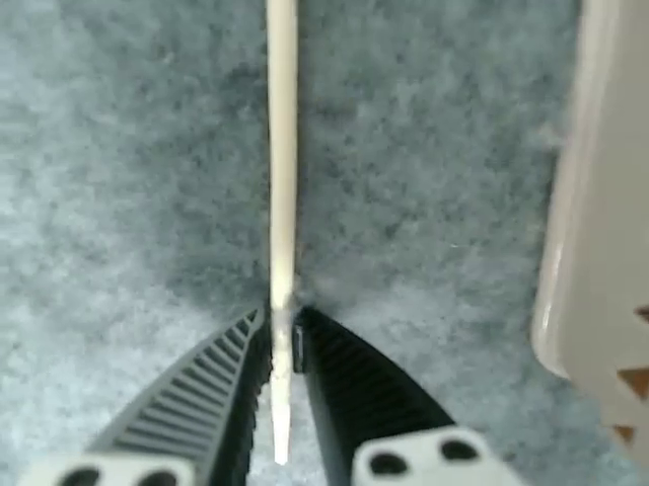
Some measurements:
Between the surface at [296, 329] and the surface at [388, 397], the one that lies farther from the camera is the surface at [296, 329].
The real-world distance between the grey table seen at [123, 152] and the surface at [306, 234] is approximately 1.7 inches.
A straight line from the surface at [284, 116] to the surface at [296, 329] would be 2.0 inches long.
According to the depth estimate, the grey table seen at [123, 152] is 3.9 inches from the camera.
